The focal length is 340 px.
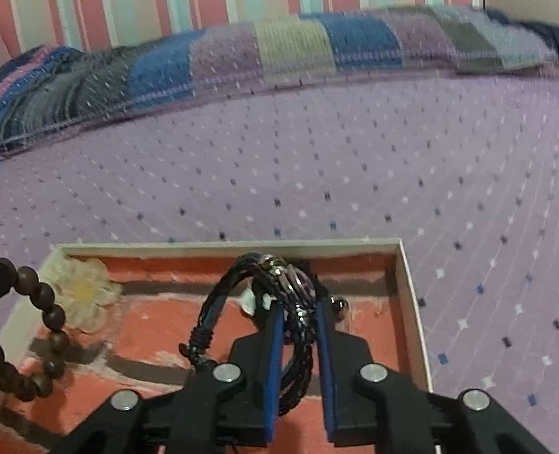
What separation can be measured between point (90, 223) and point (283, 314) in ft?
1.233

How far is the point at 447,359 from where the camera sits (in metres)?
0.197

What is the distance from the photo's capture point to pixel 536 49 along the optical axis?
0.683 metres

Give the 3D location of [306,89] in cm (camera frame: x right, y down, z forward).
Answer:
(5.7, -30.4, 69.6)

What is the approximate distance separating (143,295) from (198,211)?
0.126 m

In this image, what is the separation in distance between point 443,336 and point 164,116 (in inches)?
27.44

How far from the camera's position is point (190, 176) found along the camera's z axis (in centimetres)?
44.8

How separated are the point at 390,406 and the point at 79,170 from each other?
0.649 metres

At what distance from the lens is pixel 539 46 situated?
0.687m

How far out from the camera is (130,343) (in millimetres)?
241

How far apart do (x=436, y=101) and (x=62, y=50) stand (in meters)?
1.438

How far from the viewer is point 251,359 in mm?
87

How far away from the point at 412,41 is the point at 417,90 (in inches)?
6.87

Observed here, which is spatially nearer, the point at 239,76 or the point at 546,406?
the point at 546,406

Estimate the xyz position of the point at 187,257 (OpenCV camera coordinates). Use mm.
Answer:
(-80, 26, 282)

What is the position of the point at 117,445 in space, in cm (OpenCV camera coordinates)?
(-3.2, 4.3, 5.0)

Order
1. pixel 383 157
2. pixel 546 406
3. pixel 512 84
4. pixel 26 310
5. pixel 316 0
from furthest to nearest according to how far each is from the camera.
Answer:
pixel 316 0, pixel 512 84, pixel 383 157, pixel 26 310, pixel 546 406

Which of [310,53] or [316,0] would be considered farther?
[316,0]

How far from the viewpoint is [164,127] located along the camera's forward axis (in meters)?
0.634

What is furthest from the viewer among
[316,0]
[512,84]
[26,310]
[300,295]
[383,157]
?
[316,0]

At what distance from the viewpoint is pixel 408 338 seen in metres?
0.203

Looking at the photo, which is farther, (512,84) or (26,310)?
(512,84)

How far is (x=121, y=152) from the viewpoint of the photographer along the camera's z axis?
574 millimetres
